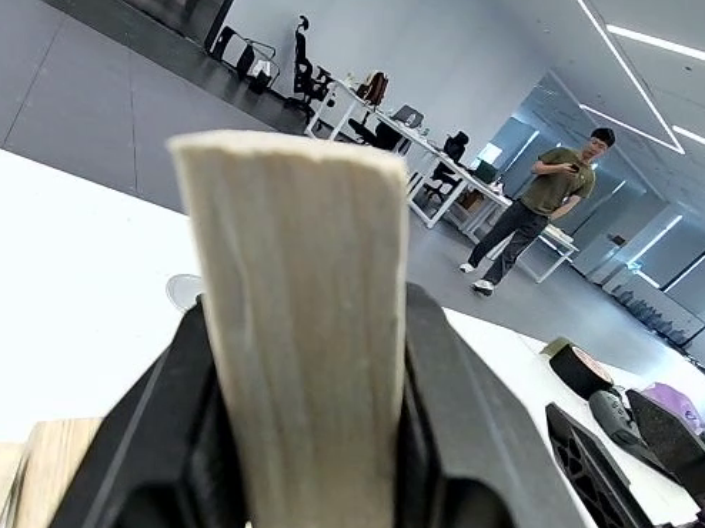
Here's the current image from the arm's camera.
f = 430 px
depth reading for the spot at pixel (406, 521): 5.9 cm
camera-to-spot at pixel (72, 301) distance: 28.8 cm
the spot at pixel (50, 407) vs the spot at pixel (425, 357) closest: the spot at pixel (425, 357)
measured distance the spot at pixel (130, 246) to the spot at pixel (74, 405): 16.7 cm
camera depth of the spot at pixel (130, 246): 36.6 cm
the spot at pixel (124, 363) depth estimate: 27.3 cm
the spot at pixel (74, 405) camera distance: 23.3 cm
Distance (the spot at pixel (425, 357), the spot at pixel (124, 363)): 26.8 cm
